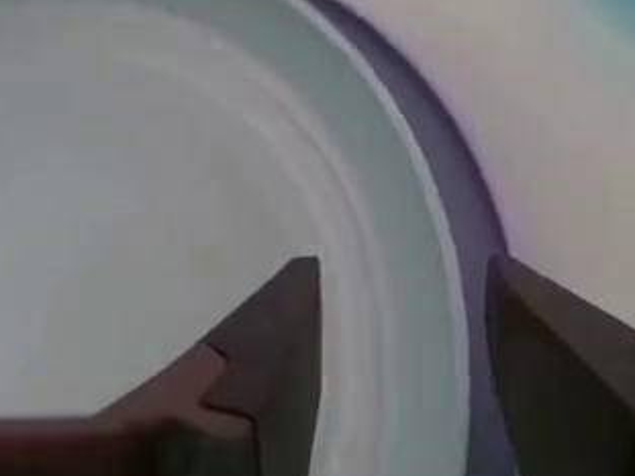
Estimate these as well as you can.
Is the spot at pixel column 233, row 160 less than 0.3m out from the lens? yes
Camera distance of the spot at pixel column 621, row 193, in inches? 7.4in
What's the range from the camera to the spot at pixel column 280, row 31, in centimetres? 17.9cm
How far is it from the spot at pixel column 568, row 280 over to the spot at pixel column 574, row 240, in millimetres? 12mm
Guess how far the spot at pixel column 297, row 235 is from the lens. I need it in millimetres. 170mm
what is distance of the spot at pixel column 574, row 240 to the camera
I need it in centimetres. 18.5cm
